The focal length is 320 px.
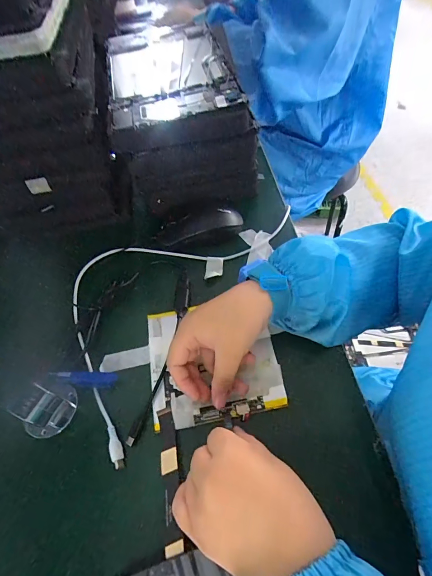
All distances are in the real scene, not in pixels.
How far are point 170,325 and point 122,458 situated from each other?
0.135 m

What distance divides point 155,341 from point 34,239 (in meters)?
0.234

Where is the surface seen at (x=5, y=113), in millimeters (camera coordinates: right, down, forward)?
(-211, -175, 317)

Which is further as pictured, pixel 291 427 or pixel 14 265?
pixel 14 265

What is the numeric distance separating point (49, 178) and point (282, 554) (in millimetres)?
421

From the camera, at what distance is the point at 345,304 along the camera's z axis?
11.91 inches

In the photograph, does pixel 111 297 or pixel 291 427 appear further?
pixel 111 297

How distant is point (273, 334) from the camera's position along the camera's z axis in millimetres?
340

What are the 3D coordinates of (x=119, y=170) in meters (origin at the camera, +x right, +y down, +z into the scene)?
(-0.117, -0.143, 0.384)

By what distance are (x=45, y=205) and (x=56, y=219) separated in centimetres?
2.2

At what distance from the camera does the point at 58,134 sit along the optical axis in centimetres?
34.2

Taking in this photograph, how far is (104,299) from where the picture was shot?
0.373 m

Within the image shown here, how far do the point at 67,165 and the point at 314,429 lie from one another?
395 millimetres

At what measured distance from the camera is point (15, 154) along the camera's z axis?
1.159 ft

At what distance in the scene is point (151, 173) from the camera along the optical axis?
38.2cm

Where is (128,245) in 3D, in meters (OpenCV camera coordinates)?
(-0.127, -0.062, 0.458)

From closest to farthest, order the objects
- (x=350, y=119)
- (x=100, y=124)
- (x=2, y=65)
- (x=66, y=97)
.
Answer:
(x=2, y=65), (x=66, y=97), (x=100, y=124), (x=350, y=119)

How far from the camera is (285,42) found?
49.2cm

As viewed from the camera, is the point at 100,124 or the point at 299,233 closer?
the point at 100,124

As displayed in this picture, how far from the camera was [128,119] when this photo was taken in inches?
13.40

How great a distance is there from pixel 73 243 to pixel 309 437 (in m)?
0.384

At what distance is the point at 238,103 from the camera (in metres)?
0.334

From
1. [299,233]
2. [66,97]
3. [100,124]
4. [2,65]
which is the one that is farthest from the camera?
[299,233]
